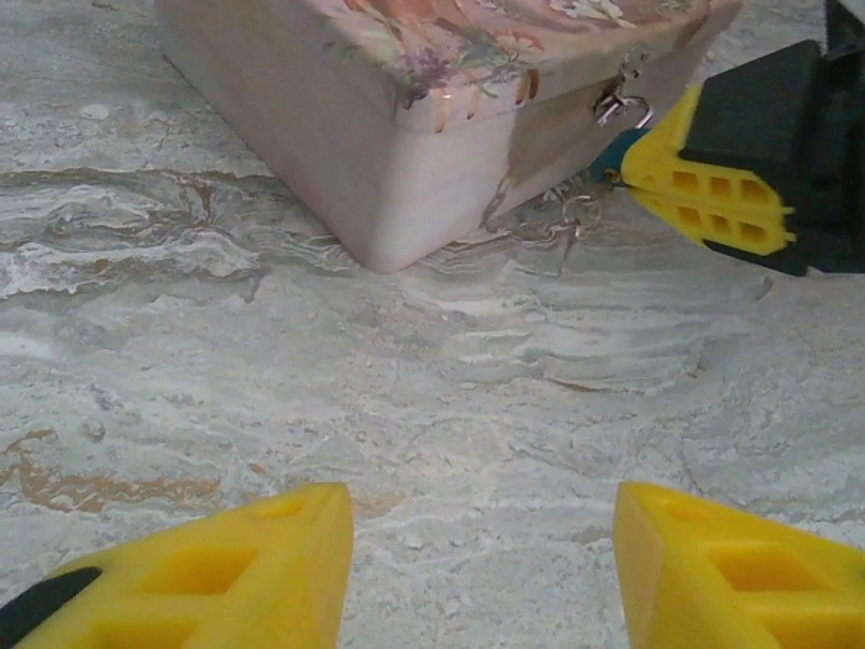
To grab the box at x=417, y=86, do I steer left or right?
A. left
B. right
A. left

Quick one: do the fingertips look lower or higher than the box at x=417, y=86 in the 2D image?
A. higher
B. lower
B. lower

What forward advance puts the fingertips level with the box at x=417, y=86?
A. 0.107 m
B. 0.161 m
A. 0.107 m

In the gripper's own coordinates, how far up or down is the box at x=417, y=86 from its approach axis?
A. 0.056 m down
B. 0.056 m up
B. 0.056 m up

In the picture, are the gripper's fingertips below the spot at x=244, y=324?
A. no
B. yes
B. yes

